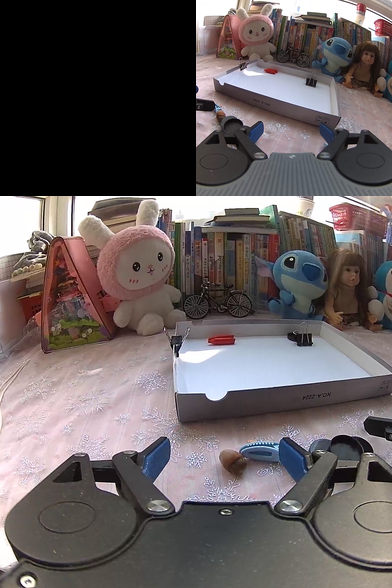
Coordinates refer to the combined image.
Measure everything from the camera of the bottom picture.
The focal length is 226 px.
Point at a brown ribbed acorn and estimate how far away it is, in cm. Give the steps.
Pixel: (234, 460)
Edge pixels: (220, 452), (243, 470)
Size in pixels = sqrt((243 - 220)**2 + (470 - 452)**2) = 29 px
Real size ~ 2.3 cm
Depth = focal length * real size / size in pixels = 226 * 2.3 / 29 = 17.9 cm
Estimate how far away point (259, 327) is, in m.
0.416
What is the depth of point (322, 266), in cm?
45.6
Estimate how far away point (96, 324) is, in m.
0.398
